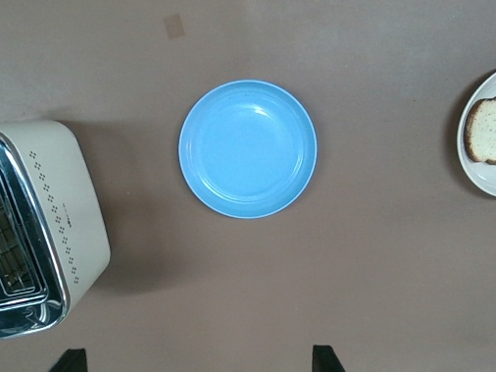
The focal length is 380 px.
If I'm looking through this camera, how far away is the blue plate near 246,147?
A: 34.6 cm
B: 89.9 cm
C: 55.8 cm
C
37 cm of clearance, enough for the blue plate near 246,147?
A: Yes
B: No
A
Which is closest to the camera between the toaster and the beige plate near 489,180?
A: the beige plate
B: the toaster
B
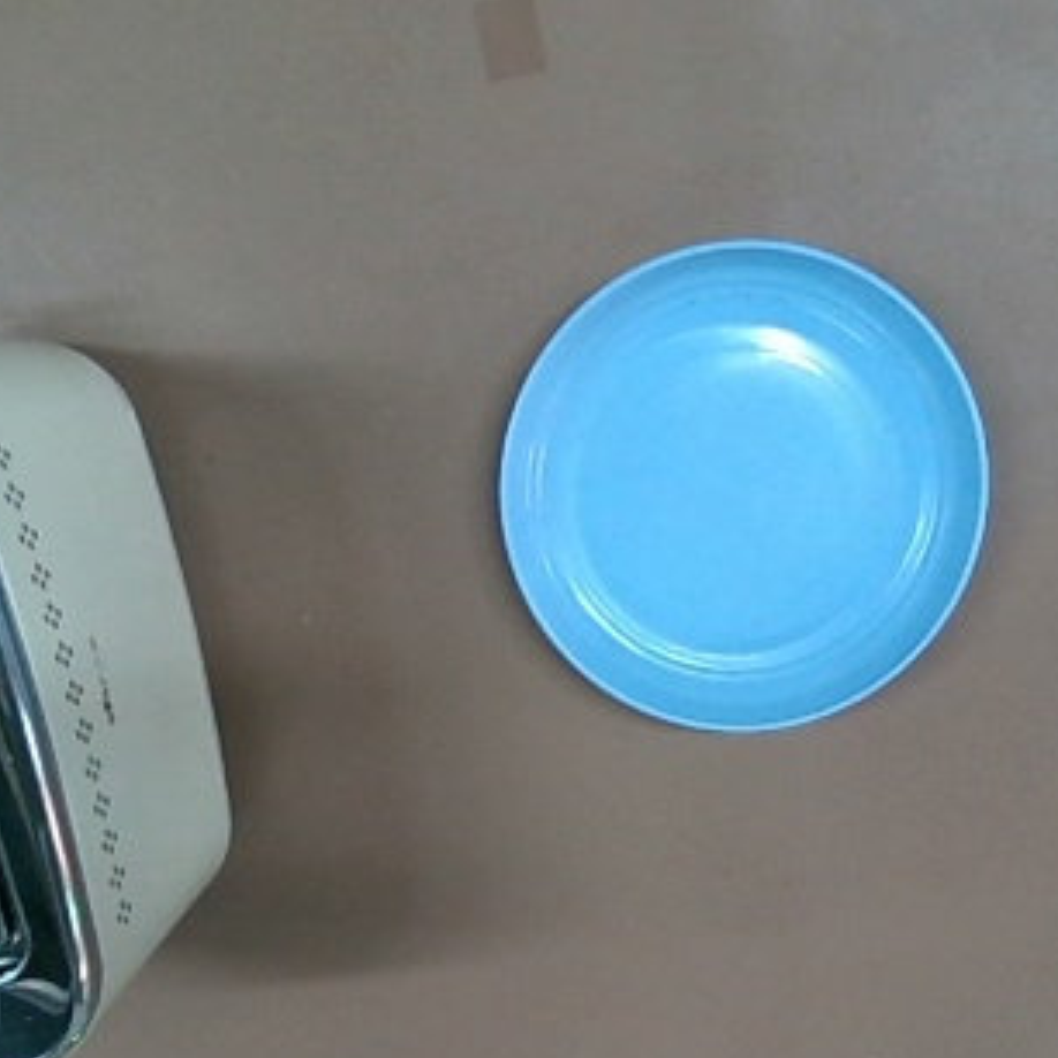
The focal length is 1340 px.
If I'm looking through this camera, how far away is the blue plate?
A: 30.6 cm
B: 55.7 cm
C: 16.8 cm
B
